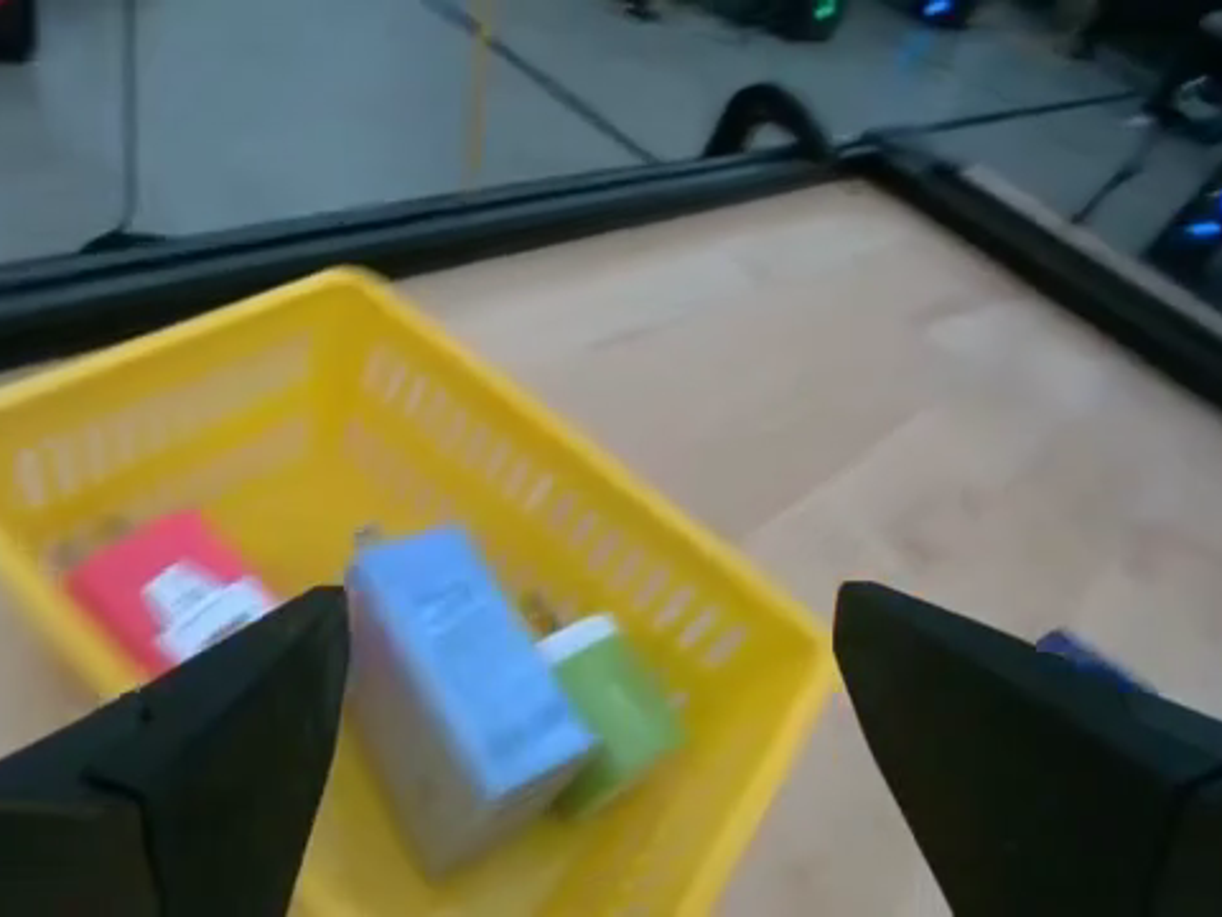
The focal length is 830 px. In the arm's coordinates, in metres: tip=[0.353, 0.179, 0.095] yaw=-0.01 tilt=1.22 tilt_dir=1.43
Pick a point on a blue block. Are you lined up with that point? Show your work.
Blue block: at (459, 673)
Going straight down, the gripper lands at: (459, 815)
Gap right in the image ≈ -0.004 m
Gap up in the image ≈ 0.022 m
Image right, in the arm's axes = (cos(yaw), sin(yaw)) = (cos(-0.01), sin(-0.01)) = (1.000, -0.010)
Image up, in the arm's axes = (-sin(yaw), cos(yaw)) = (0.010, 1.000)
Move = gap right × image right + gap up × image up = -0.004 × (1.000, -0.010) + 0.022 × (0.010, 1.000) = (-0.004, 0.022) m
Target = tip + move = (0.353, 0.179) + (-0.004, 0.022) = (0.349, 0.201) m
Distance to move = √((-0.004)² + 0.022²) = 0.022 m
Lined up (within 0.02 m)? 0.022 ≥ 0.02, so no
